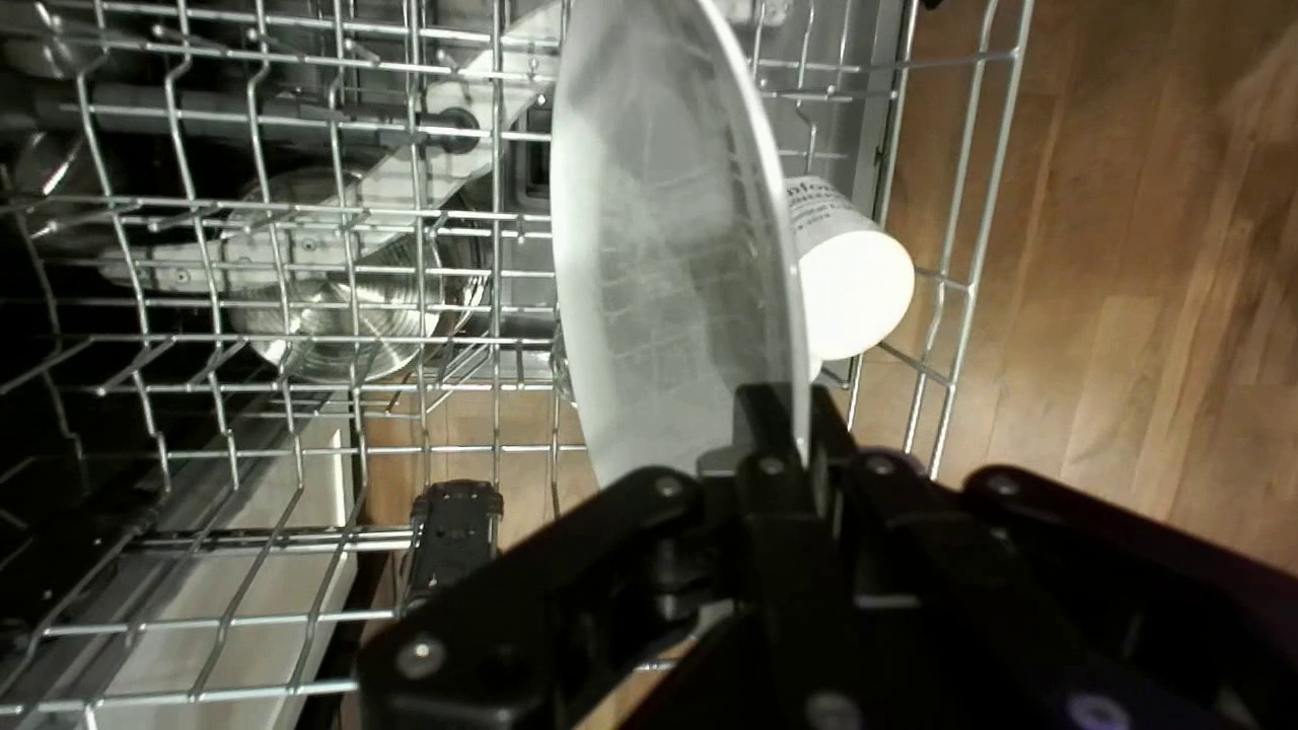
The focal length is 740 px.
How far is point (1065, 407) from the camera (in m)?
1.305
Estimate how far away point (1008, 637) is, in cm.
8.0
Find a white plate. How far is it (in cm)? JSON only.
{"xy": [673, 231], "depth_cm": 21.9}
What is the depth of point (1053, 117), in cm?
113.1
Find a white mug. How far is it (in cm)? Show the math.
Position in the image: (854, 262)
Edge pixels: (844, 197), (868, 348)
Size in the image = √((868 - 844)² + (348 - 197)²) = 153 px
Real size ≈ 8.9 cm
Distance from the camera = focal length · real size / size in the image = 740 · 8.9 / 153 = 43.0 cm
